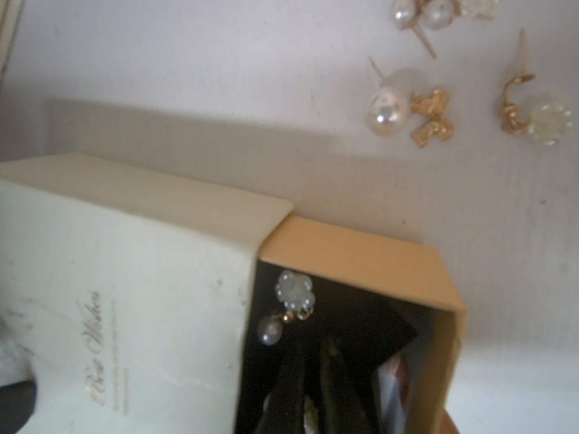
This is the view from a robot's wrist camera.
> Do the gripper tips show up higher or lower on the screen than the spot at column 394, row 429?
In the photo, the gripper tips appear higher than the spot at column 394, row 429.
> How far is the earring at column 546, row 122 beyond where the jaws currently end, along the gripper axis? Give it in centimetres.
The earring at column 546, row 122 is 2 centimetres ahead.
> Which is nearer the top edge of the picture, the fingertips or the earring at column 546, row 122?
The earring at column 546, row 122 is nearer the top of the picture than the fingertips.
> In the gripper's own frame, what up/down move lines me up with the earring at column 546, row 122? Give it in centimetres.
The gripper should go 7 centimetres up.
